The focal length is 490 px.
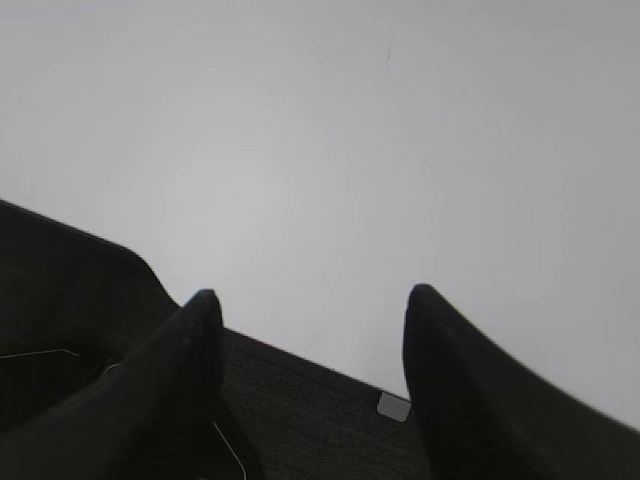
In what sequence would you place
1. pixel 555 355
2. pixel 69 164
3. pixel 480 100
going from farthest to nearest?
pixel 480 100 > pixel 69 164 > pixel 555 355

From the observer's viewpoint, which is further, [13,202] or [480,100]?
[480,100]

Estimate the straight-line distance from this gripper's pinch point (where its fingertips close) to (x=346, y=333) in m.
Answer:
0.190

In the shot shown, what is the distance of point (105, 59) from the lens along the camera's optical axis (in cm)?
36.2

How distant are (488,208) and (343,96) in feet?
0.431

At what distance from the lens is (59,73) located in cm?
35.7

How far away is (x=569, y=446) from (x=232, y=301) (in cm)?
26.3

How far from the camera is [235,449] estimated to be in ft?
2.856

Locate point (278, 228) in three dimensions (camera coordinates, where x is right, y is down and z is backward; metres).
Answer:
(-0.029, 0.004, -0.326)

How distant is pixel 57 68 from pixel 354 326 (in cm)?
28.0

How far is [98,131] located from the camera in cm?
34.3

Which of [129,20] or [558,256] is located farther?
[129,20]

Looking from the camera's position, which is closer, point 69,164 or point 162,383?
point 162,383

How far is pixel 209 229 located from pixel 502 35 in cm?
27.0

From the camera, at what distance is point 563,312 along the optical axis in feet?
1.036

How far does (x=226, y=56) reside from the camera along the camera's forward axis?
36.9 cm

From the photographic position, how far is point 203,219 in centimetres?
32.5

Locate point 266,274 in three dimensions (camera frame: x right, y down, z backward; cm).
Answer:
(-3.6, 3.4, -31.5)

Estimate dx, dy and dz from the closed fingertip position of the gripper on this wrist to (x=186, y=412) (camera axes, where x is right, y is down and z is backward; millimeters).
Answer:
(-24, 9, 31)

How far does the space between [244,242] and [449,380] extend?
0.800ft

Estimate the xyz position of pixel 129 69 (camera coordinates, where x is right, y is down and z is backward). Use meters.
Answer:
(-0.140, -0.111, -0.361)

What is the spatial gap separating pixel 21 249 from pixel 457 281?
0.996 metres

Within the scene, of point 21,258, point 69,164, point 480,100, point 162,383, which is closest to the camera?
point 162,383

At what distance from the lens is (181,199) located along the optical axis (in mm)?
329

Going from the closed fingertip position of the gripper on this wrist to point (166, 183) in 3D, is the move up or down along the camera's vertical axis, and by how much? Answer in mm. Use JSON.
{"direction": "up", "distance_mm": 51}

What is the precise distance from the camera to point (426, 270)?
321mm

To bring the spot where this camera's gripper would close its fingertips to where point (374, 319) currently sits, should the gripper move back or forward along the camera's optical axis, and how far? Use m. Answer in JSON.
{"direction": "forward", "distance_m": 0.188}
